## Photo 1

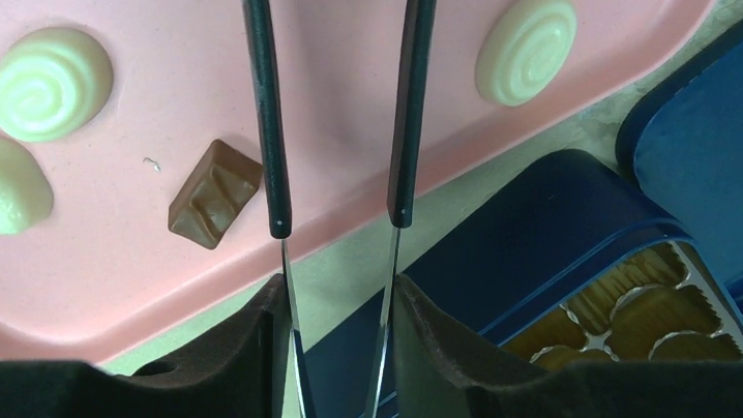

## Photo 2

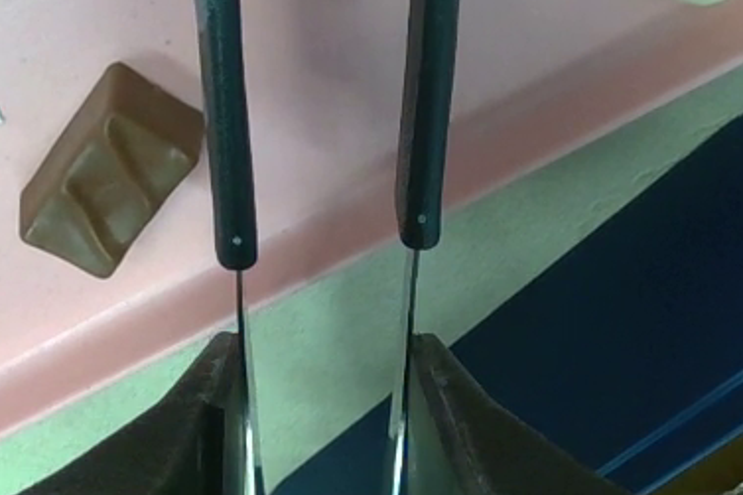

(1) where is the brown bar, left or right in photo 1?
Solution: left
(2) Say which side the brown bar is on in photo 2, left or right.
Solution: left
